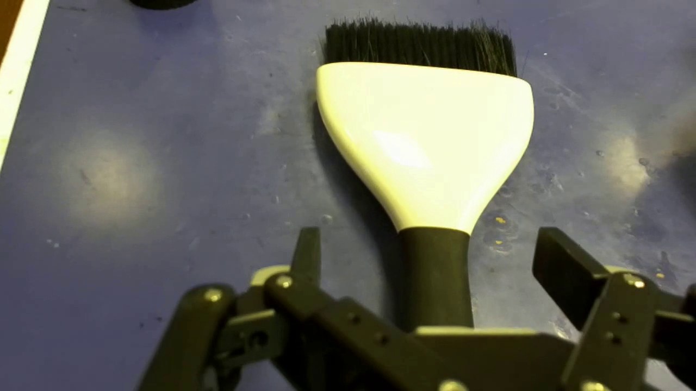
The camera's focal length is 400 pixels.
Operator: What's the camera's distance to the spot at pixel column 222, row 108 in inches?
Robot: 10.8 inches
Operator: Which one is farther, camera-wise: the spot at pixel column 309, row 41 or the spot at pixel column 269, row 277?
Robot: the spot at pixel column 309, row 41
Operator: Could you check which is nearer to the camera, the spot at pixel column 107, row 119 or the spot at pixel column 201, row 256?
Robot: the spot at pixel column 201, row 256
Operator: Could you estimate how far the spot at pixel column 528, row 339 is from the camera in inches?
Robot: 3.7 inches
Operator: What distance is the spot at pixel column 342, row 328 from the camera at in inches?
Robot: 3.4 inches
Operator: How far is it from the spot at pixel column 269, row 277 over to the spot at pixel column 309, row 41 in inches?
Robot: 9.8 inches
